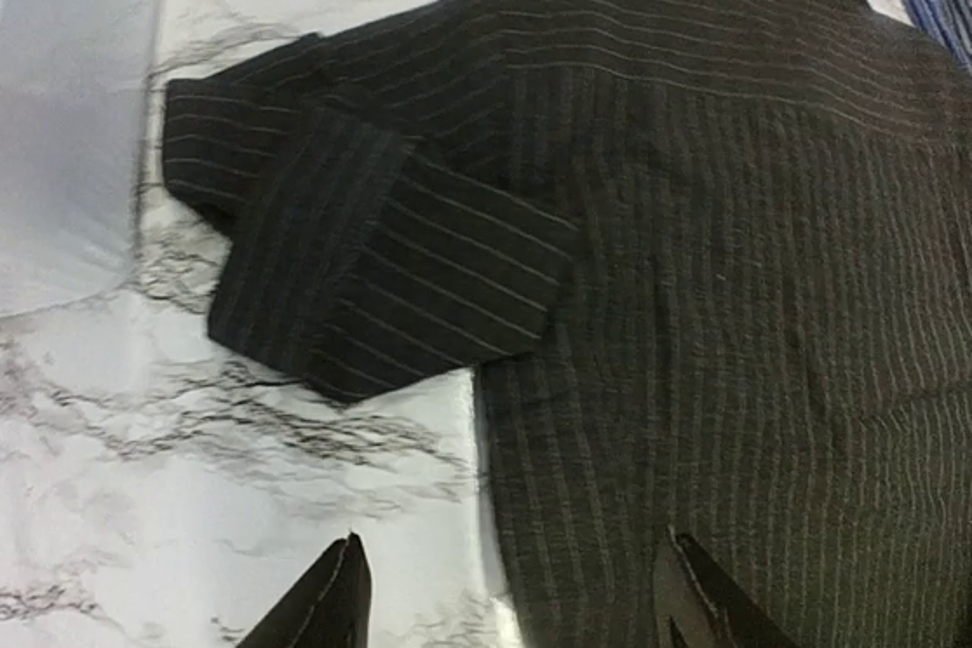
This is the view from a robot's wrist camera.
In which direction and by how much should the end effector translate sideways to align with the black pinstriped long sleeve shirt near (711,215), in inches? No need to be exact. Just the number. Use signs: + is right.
4
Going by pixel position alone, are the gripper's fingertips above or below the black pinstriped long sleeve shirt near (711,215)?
below
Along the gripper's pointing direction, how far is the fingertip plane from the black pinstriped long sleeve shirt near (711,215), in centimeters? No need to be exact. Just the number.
20
